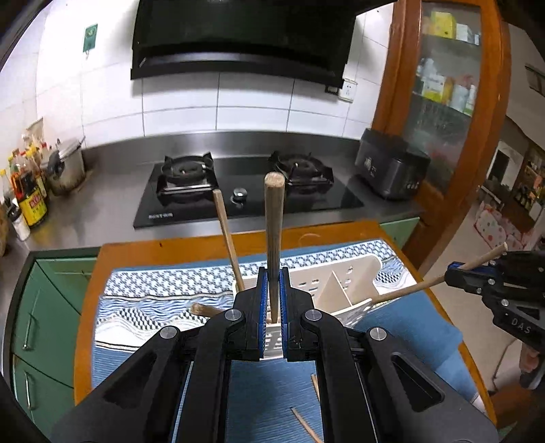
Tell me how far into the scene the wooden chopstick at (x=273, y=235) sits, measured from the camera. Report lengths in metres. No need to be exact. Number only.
0.09
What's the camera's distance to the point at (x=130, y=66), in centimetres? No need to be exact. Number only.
48
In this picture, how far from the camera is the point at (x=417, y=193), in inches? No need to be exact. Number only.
31
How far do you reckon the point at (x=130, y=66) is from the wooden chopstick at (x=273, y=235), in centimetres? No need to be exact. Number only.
88
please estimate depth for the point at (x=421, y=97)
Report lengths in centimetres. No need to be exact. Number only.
73
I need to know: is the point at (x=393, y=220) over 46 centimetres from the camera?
yes
